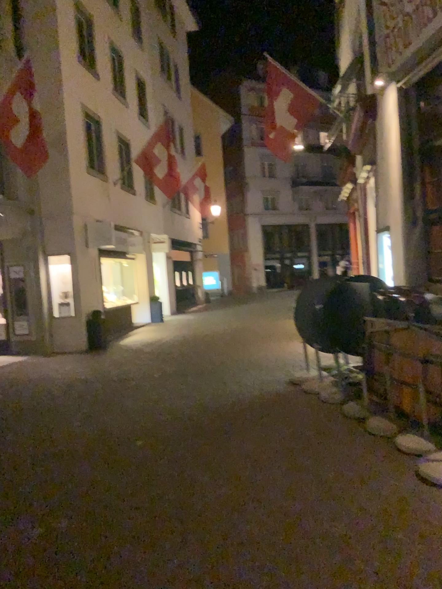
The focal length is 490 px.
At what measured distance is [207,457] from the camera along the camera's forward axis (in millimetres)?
3852

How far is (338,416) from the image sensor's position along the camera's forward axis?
14.4 ft

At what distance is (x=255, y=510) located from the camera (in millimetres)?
2959

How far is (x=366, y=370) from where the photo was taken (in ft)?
15.6

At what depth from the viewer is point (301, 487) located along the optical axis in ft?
10.4

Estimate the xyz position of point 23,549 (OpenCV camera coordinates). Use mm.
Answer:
(-1164, 1548, 2900)

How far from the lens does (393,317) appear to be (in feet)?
14.7

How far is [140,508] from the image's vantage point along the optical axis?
10.4ft

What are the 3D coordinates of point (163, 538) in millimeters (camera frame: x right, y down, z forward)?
(-324, 1433, 2809)

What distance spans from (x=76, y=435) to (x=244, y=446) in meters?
1.85

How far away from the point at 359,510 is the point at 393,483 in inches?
15.8

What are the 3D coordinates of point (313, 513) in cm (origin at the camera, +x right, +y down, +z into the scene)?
(54, 131, 285)

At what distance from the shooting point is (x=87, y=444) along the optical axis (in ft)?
15.0

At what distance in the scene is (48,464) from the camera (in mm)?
4164
